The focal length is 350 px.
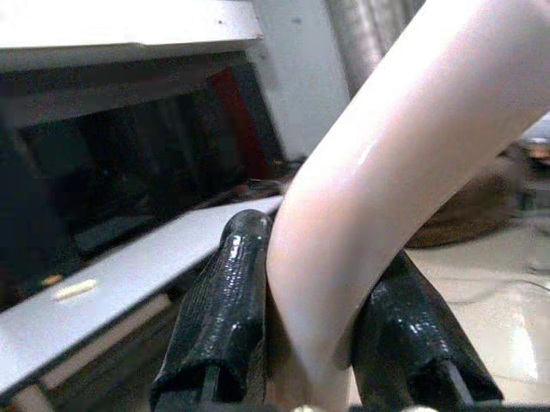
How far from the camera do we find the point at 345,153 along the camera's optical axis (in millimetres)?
56

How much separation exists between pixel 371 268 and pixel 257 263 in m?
0.020

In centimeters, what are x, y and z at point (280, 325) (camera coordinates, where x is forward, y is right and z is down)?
(6.5, 0.1, 2.3)

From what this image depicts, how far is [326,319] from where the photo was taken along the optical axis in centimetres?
6.4

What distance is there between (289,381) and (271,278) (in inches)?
0.79

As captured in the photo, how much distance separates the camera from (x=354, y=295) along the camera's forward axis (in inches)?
2.49

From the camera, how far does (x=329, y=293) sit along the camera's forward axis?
64 mm

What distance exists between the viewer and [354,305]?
0.064m

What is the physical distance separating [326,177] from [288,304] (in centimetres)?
2.5

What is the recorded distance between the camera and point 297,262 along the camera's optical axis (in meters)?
0.064

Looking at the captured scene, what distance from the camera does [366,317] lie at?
0.063m

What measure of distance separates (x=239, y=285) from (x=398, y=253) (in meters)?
0.029

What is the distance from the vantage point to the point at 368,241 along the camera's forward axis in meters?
0.060

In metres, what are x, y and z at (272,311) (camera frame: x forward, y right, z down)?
(0.066, 0.000, 0.021)

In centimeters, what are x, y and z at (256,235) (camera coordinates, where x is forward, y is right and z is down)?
(6.5, -0.3, 0.6)

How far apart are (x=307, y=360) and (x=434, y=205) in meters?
0.035

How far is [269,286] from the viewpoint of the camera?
66 mm
